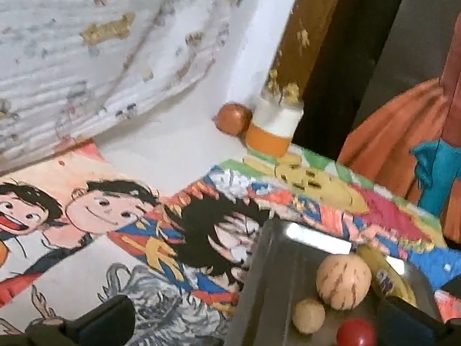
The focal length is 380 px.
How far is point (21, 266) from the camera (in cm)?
24.6
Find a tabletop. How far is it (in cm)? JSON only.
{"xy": [20, 241], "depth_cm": 27.1}
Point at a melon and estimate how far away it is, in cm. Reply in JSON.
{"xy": [342, 281], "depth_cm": 33.1}
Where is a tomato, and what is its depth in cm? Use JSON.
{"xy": [354, 339], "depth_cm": 28.4}
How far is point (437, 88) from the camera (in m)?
0.83
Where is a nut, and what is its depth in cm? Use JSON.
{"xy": [307, 316], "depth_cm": 29.6}
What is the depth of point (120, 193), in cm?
39.9
